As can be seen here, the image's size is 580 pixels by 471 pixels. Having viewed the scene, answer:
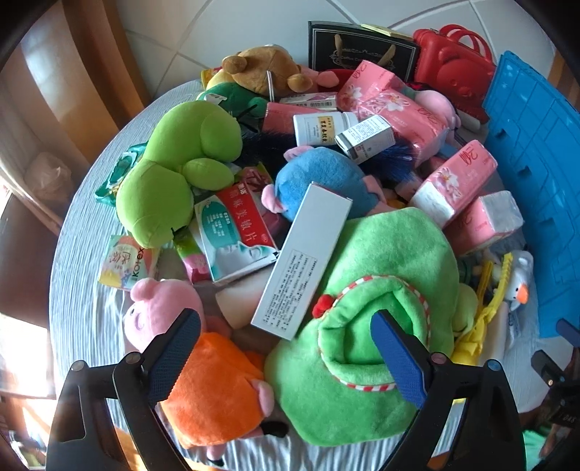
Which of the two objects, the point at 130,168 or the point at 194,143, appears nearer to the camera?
the point at 194,143

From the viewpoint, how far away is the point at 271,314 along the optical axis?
0.617ft

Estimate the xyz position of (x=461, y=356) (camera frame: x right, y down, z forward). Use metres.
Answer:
(0.186, 0.115, 0.167)

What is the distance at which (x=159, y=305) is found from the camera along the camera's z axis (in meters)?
0.182

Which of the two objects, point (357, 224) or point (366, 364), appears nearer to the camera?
point (366, 364)

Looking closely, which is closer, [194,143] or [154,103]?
[194,143]

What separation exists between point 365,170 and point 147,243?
0.855ft

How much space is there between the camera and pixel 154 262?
24.5 cm

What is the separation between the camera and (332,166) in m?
0.208

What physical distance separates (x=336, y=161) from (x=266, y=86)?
0.205m

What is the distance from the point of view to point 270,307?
0.188m

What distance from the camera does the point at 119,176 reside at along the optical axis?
0.317m

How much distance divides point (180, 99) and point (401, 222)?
0.645 m

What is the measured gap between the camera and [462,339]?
0.590ft

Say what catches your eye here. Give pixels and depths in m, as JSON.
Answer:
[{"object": "long white carton", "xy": [305, 265], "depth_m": 0.183}, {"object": "plush green hat", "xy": [362, 326], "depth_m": 0.155}, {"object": "pig plush", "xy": [203, 380], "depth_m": 0.155}]

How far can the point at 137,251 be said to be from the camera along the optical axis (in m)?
0.234

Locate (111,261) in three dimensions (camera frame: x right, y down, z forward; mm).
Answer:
(-226, 15, 224)

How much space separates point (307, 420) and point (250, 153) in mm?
322
